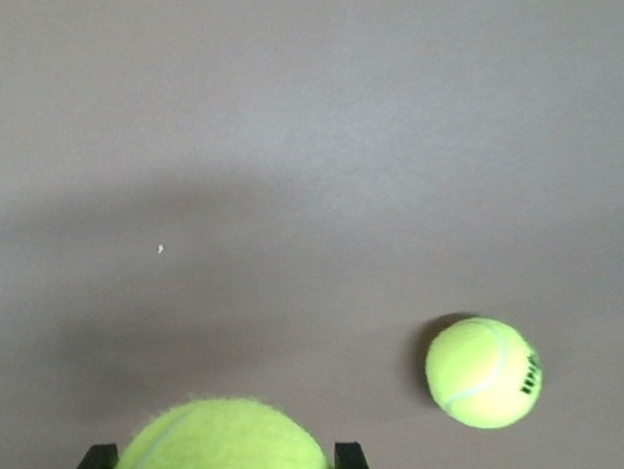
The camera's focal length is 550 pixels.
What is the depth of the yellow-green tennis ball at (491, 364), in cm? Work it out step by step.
True size ≈ 6.3 cm
Edges: (446, 410), (520, 336)
Apparent size = √((520 - 446)² + (410 - 336)²) = 105 px
Distance from the camera = focal length × true size / apparent size = 550 × 6.3 / 105 = 33.0 cm
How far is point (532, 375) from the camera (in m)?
0.320
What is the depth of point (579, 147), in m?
0.355
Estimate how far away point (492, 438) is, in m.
0.386
